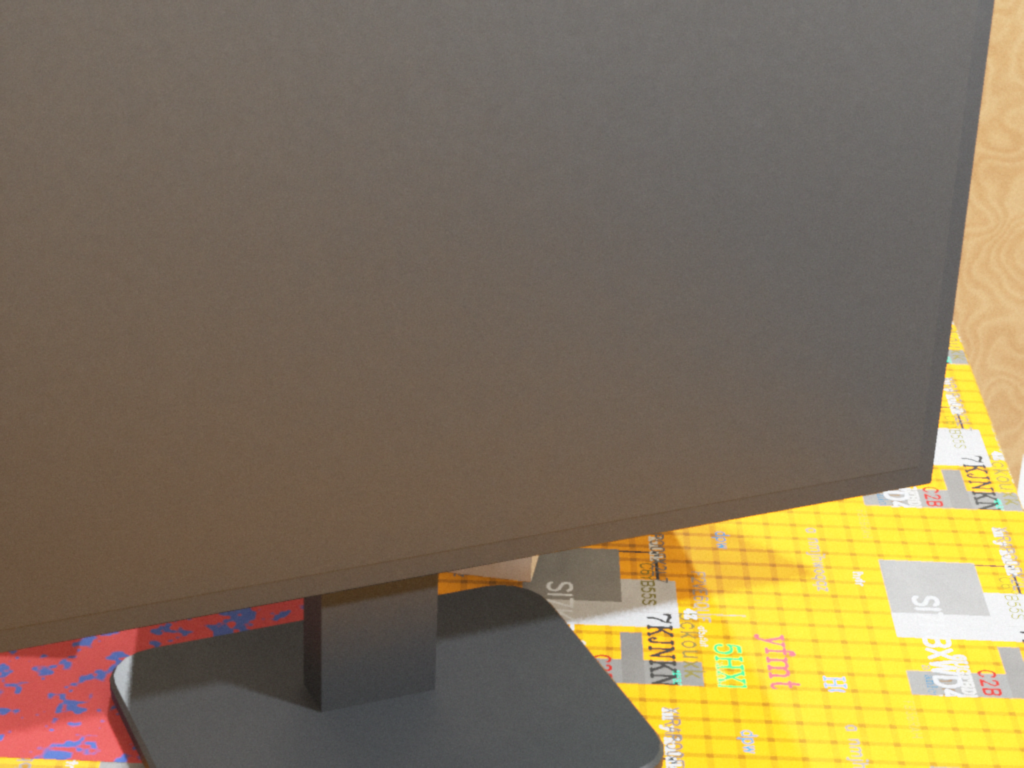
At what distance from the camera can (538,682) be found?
109.8 centimetres

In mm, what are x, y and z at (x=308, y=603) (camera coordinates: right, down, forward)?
(-91, 98, 1064)

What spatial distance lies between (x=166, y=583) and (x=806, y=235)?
0.318 meters

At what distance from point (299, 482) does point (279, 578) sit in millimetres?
46

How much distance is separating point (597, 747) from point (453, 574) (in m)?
0.177

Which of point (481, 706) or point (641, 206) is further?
point (481, 706)

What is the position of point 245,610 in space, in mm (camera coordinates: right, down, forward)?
(-131, 111, 1164)

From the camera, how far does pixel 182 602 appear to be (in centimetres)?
100.4

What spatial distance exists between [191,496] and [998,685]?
0.404 metres

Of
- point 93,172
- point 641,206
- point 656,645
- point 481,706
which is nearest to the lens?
point 93,172

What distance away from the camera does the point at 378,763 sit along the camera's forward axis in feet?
3.399

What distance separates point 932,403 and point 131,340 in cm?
39.5

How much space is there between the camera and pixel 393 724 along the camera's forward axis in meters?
1.063

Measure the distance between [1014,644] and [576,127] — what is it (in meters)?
0.368

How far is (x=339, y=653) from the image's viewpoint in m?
1.060

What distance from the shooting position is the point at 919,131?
3.453 feet

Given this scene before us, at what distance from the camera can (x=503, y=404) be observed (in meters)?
1.026

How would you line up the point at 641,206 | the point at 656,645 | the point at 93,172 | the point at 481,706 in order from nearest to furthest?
the point at 93,172 < the point at 641,206 < the point at 481,706 < the point at 656,645

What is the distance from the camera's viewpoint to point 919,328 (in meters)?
1.100

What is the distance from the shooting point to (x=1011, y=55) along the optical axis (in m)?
2.220

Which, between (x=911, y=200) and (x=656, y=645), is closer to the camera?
(x=911, y=200)

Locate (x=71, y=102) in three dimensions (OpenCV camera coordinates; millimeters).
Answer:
(-165, -106, 891)
